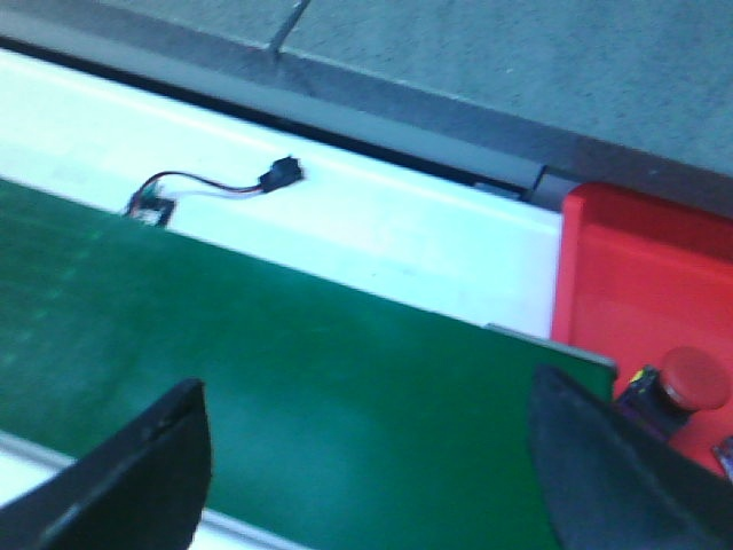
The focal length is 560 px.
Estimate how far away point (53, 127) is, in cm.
49.2
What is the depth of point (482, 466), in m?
0.294
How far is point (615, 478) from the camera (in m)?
0.080
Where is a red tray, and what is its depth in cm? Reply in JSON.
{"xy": [645, 275], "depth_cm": 45.0}
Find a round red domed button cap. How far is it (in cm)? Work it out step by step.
Location: (695, 380)
Endpoints: (695, 348), (695, 410)
Size in pixels = 410 - 348 = 62 px
Real size: about 3.6 cm
Distance from the camera = focal length * real size / size in pixels = 560 * 3.6 / 62 = 32.5 cm
